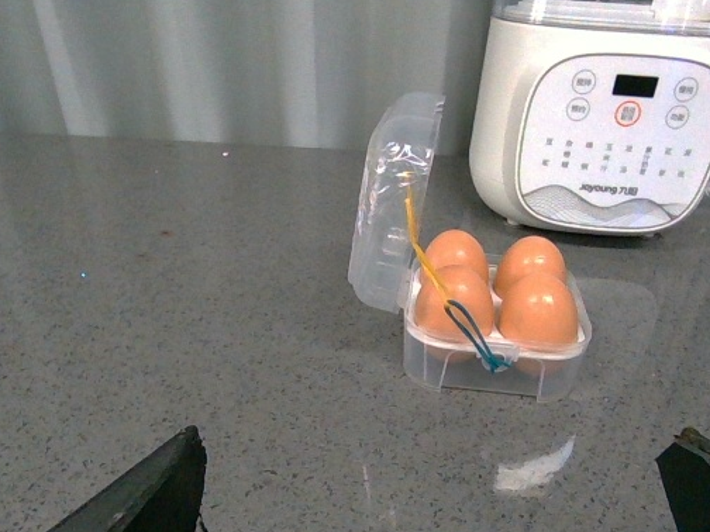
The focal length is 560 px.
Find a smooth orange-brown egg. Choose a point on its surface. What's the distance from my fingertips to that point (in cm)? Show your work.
Where the fingertips would meet: pixel (432, 448), depth ≈ 10.2 cm
Smooth orange-brown egg: pixel (534, 252), depth ≈ 33.0 cm
Forward = object depth − fingertip depth = 33.0 − 10.2 = 22.8 cm
Right of the fingertips ≈ 8.0 cm
Down from the fingertips ≈ -6.7 cm
Straight-line distance = √(forward² + right² + down²) = √(22.8² + 8.0² + (-6.7)²) = 25.1 cm
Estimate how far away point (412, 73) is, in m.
0.675
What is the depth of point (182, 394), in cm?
29.9
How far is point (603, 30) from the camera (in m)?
0.402
